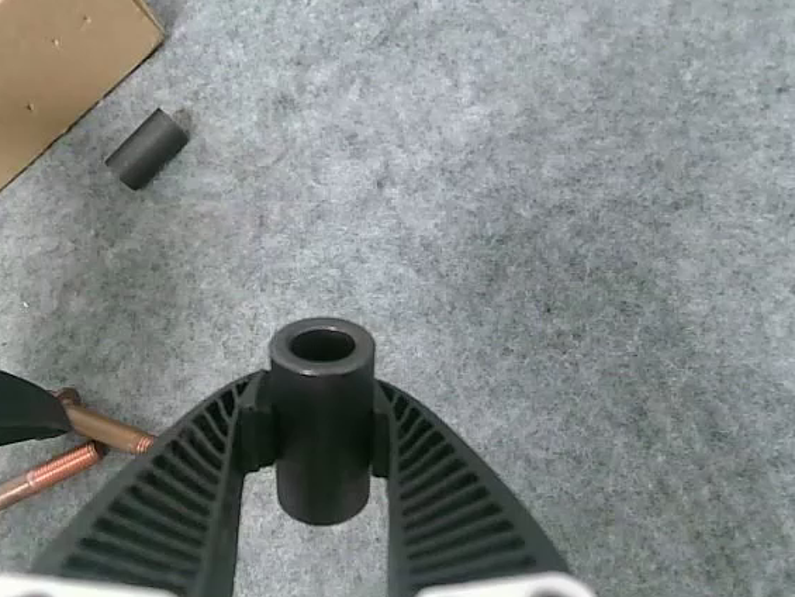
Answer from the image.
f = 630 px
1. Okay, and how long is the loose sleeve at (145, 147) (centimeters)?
3.5
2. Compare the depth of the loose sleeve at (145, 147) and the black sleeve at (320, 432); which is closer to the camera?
black sleeve
